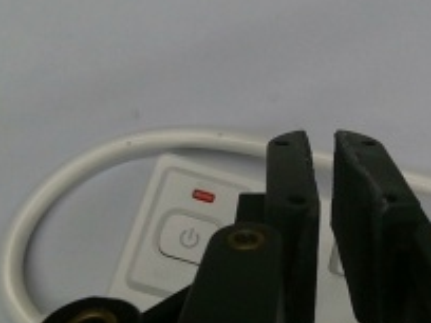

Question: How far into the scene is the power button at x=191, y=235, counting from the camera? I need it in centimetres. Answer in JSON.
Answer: {"value_cm": 14.1}

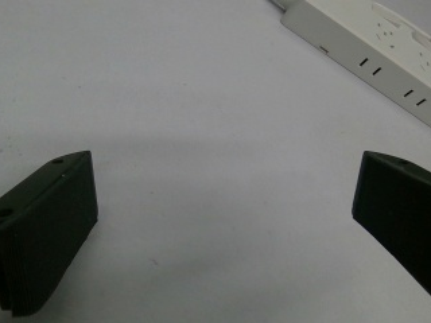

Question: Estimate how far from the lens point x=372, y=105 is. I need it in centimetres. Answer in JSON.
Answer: {"value_cm": 22.4}

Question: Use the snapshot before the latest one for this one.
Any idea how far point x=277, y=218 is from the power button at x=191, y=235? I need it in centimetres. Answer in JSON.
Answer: {"value_cm": 6.8}

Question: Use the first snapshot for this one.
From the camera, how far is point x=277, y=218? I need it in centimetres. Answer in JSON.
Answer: {"value_cm": 7.7}

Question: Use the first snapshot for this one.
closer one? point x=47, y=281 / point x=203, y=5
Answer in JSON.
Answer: {"value": "point x=47, y=281"}

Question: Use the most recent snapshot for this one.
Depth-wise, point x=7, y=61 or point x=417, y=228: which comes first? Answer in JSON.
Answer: {"value": "point x=417, y=228"}

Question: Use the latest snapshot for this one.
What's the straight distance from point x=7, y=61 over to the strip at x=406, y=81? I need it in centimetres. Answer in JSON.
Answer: {"value_cm": 25.9}

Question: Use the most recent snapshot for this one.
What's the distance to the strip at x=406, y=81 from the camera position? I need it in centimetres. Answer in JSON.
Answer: {"value_cm": 22.7}

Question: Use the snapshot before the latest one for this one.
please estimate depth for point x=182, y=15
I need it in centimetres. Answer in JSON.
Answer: {"value_cm": 19.6}

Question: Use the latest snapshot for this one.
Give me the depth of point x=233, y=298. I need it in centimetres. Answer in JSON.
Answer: {"value_cm": 11.1}

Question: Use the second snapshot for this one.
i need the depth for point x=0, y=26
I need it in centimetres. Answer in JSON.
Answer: {"value_cm": 12.7}

